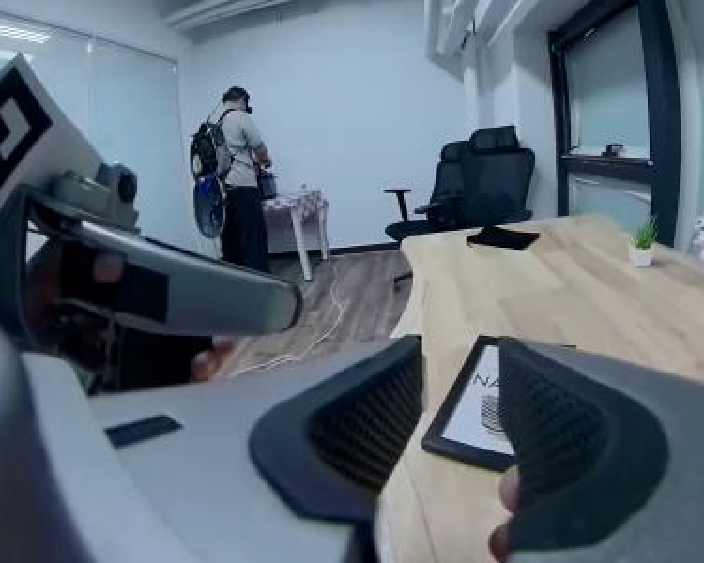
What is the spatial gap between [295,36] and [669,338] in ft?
11.559

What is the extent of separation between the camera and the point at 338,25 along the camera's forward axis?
2.194 metres

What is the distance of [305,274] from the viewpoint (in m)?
2.766

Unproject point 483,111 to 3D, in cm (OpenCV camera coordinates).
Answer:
(104.6, -141.8, 189.9)

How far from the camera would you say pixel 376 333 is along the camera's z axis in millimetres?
1816

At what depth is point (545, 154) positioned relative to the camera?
53.92 inches

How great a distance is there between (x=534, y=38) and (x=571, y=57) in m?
0.289

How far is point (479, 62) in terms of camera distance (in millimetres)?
1730

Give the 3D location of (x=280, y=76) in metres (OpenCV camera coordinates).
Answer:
(-0.892, -2.040, 2.560)

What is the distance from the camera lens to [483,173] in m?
1.552

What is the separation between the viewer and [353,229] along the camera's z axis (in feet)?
9.932

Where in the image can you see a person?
[237,201]

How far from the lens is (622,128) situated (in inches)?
30.42

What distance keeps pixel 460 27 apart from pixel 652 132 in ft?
5.383

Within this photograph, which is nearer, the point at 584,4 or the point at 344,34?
the point at 584,4

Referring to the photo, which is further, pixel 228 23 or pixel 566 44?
pixel 228 23

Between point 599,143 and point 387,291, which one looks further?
point 387,291

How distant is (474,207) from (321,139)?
1.820 meters
